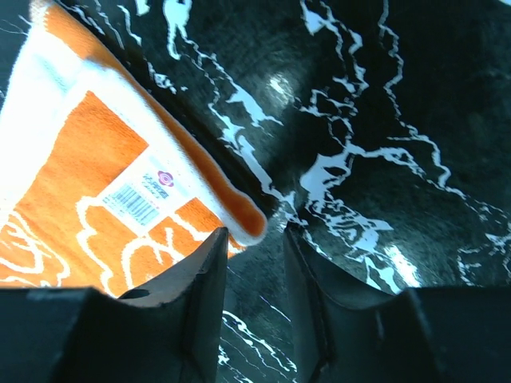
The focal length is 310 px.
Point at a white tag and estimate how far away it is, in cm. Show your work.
Position in the image: (148, 191)
Edge pixels: (124, 171), (167, 216)
Size in pixels = √((167 - 124)² + (216 - 171)²) = 62 px
Physical size ≈ 3.1 cm
Distance = focal length × physical size / size in pixels = 310 × 3.1 / 62 = 15.5 cm
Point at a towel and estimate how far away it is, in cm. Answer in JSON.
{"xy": [112, 193], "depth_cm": 16.9}
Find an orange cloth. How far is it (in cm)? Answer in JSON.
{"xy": [61, 239], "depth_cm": 22.8}
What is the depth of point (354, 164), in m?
0.116
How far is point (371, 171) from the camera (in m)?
0.115
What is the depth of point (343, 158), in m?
0.116
